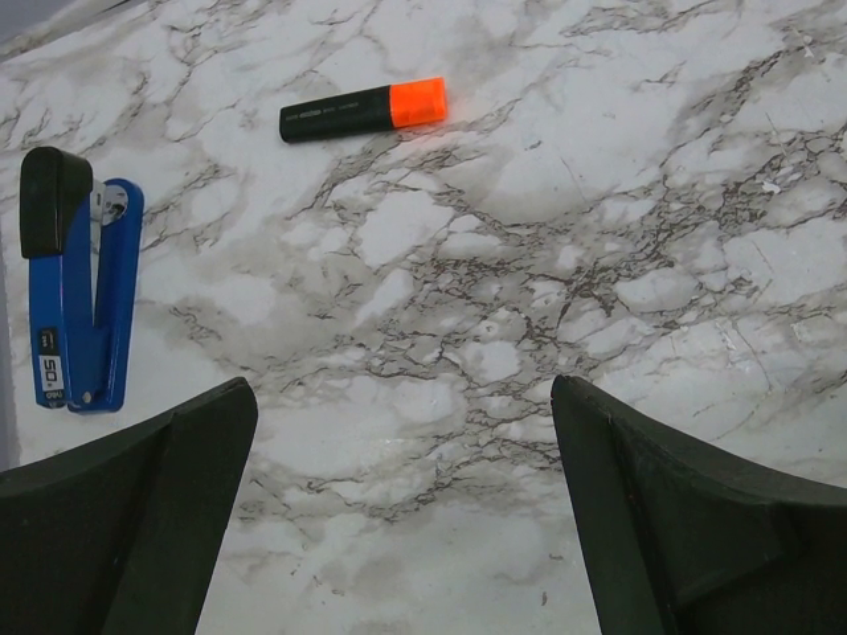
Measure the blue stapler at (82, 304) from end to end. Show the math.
Real span: about 14.7 cm
Edges: (82, 159), (82, 413)
Span in the image = 413 - 159 = 254 px
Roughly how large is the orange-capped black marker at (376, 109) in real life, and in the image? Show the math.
Real span: about 10.5 cm
Edges: (280, 126), (447, 98)
Span in the image = sqrt((447 - 280)^2 + (126 - 98)^2) = 169 px
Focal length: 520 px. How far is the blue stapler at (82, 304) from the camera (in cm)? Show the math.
Distance = focal length * real span / span in the image = 520 * 14.7 / 254 = 30.1 cm
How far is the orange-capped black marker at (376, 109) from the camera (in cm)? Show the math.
Distance = focal length * real span / span in the image = 520 * 10.5 / 169 = 32.3 cm
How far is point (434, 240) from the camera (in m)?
0.298
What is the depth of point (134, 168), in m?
0.349
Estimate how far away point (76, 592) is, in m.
0.073
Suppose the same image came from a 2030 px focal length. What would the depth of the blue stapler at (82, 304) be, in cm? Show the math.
Distance = focal length * real span / span in the image = 2030 * 14.7 / 254 = 117.5 cm
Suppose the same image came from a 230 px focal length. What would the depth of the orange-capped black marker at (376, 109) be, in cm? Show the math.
Distance = focal length * real span / span in the image = 230 * 10.5 / 169 = 14.3 cm
